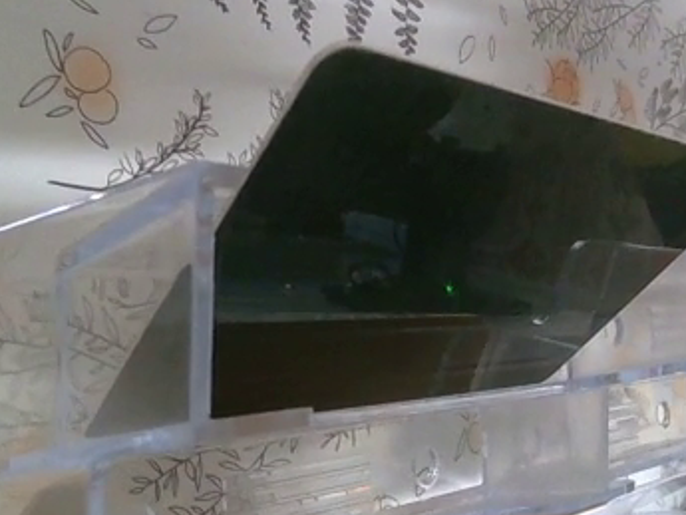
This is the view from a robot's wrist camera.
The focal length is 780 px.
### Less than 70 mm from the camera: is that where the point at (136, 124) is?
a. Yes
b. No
b

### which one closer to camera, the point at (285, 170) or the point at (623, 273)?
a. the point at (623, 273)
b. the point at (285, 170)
b

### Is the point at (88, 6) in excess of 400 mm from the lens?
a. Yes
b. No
b

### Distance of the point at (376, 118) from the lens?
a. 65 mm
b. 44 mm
a

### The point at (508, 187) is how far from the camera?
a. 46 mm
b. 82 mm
b

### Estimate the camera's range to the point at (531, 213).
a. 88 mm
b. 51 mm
a

